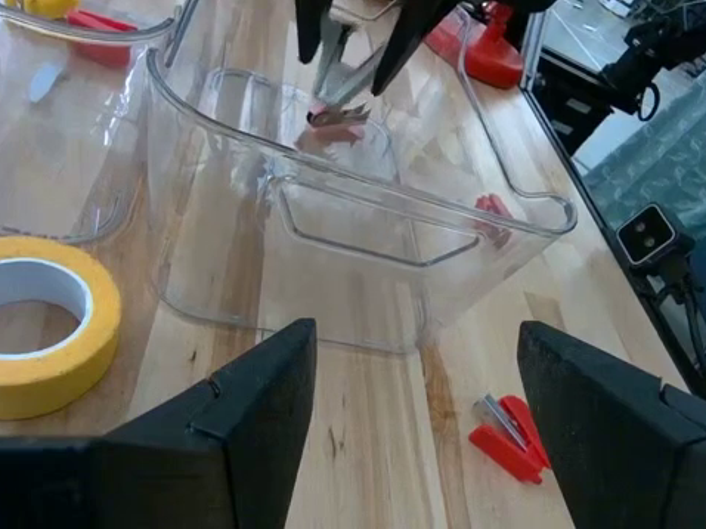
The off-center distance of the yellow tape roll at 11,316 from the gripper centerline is 155 mm to the left.
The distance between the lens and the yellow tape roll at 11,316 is 186 mm.
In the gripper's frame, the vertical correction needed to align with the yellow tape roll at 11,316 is 27 mm down.
